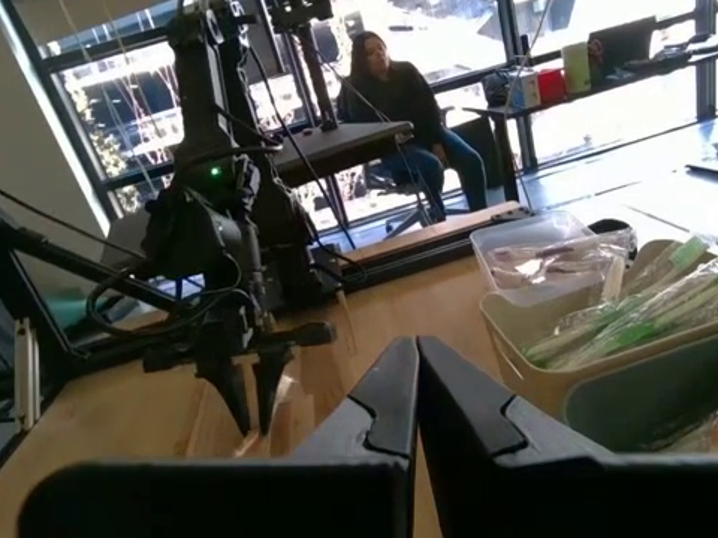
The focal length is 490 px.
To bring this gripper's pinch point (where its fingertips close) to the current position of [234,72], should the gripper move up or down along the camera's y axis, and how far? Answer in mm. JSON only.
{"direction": "up", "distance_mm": 249}

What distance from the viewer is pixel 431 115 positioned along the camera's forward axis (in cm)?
266.2

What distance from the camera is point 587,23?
10.923 feet

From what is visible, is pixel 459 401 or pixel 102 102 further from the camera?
pixel 102 102

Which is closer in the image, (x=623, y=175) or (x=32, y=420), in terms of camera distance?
(x=32, y=420)

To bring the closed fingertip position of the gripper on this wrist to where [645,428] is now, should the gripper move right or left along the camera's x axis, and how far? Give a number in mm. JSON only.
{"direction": "right", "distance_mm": 171}

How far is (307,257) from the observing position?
71.8 cm

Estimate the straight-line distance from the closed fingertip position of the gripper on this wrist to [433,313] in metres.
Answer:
0.498

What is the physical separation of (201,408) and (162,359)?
0.113 m

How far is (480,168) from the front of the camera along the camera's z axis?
2797mm

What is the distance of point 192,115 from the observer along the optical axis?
0.486 metres

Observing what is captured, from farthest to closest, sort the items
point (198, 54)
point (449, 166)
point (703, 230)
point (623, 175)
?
1. point (623, 175)
2. point (449, 166)
3. point (703, 230)
4. point (198, 54)

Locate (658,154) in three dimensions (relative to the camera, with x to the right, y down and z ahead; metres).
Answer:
(2.165, -0.826, 3.415)

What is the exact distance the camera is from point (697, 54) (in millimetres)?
2149

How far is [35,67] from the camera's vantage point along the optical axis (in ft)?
10.128

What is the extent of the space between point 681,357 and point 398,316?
35.1 cm

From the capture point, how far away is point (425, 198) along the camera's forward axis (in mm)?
2818

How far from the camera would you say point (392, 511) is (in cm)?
3.5

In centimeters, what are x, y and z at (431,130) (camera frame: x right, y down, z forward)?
(40.4, -76.7, 268.5)

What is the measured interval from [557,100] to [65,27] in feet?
9.712

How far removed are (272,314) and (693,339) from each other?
1.738 feet

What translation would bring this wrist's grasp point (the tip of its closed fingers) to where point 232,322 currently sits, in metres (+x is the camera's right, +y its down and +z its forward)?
(-0.116, 0.024, 0.288)

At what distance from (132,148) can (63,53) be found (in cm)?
67.7

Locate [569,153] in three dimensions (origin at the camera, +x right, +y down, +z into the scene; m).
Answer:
(1.579, -0.870, 3.589)

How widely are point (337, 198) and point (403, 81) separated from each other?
4.168 feet

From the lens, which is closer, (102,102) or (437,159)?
(437,159)

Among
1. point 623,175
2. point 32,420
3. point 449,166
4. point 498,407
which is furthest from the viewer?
point 623,175
